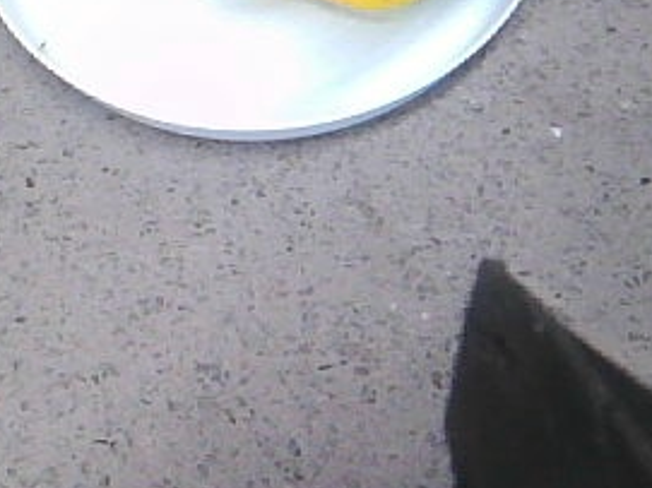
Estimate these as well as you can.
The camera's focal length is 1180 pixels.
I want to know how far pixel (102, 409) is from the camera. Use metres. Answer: approximately 0.313 metres
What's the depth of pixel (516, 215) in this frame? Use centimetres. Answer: approximately 34.3 centimetres
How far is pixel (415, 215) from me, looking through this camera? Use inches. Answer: approximately 13.5 inches
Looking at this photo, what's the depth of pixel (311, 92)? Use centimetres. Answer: approximately 35.5 centimetres
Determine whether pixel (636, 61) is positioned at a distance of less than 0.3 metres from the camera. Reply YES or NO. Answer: NO
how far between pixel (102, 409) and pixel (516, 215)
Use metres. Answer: approximately 0.127 metres
